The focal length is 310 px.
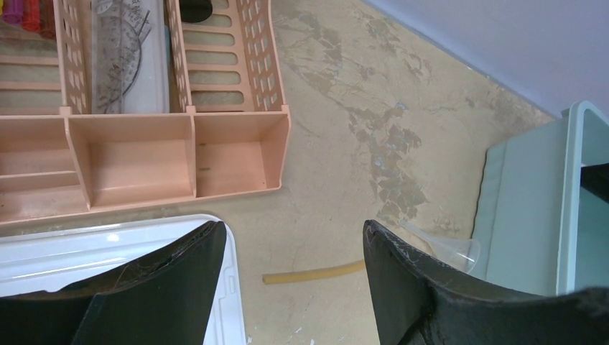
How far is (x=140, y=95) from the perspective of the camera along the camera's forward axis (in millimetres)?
273

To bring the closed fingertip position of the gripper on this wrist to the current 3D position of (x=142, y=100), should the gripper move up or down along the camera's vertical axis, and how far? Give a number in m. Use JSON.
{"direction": "up", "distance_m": 0.092}

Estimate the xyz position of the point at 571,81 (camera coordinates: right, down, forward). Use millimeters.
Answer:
(493, -176, 573)

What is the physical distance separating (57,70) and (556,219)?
1.803 feet

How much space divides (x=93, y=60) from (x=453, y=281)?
34.6cm

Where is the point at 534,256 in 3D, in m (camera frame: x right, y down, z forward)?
(0.274, 0.099, 0.371)

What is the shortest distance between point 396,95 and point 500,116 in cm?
24.2

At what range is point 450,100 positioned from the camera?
50.7 cm

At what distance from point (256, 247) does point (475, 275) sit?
320mm

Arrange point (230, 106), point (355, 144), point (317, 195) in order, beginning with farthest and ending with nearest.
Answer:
point (355, 144), point (317, 195), point (230, 106)

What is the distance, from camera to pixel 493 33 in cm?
50.4

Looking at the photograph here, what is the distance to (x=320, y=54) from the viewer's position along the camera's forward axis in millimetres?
412

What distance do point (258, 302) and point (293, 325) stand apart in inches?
1.88

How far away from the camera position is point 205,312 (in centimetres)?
11.9

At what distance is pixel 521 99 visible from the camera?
0.599 meters

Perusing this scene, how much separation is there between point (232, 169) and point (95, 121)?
138 mm

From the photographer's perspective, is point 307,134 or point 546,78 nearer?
point 307,134

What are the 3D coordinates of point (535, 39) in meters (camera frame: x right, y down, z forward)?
(0.370, -0.221, 0.499)

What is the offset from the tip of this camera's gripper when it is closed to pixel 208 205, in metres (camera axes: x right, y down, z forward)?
(-0.095, 0.006, 0.168)

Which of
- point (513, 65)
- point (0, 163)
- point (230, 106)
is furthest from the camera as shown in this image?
point (513, 65)

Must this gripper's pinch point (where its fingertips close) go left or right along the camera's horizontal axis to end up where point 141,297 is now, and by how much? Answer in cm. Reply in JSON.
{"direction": "left", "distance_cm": 3.2}

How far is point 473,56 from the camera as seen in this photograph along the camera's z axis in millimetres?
554

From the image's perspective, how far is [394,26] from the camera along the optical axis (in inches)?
19.05

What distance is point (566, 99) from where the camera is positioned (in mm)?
625

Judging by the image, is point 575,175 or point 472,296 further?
point 575,175

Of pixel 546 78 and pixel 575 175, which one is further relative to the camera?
pixel 546 78

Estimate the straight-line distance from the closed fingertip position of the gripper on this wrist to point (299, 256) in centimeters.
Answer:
21.0
